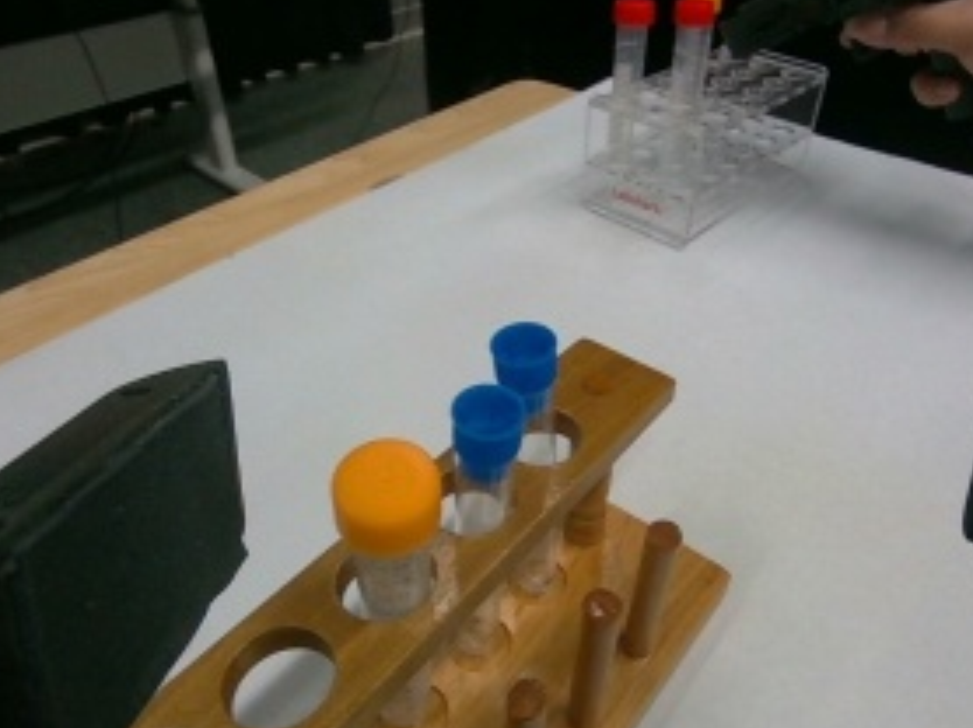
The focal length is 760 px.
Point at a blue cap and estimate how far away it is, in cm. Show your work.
Pixel: (488, 411)
Edge pixels: (488, 386), (488, 474)
Size in the image = 474 - 386 = 88 px
Physical size ≈ 1.9 cm
Depth = focal length * physical size / size in the image = 760 * 1.9 / 88 = 16.4 cm
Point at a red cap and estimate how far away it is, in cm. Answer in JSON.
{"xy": [631, 5], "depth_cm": 41.4}
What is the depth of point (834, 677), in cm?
24.8
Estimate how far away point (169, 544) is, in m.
0.077
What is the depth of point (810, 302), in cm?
41.5
